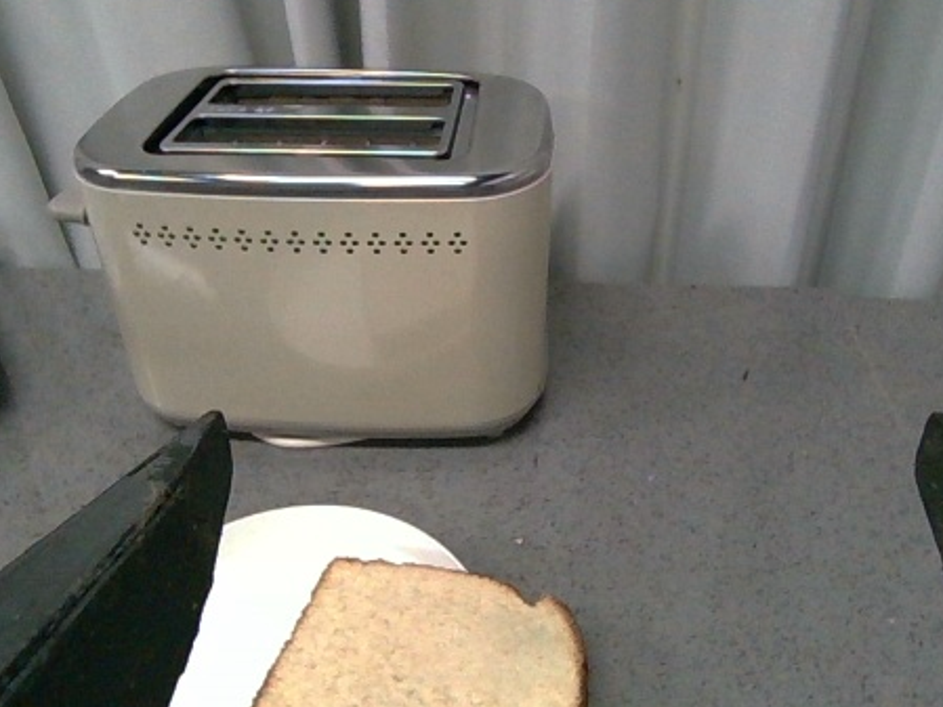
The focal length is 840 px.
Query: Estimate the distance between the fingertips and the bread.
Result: about 30.5 centimetres
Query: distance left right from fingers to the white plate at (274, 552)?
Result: 11.8 centimetres left
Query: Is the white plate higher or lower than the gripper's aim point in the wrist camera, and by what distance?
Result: 27.9 centimetres down
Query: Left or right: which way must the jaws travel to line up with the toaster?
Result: left
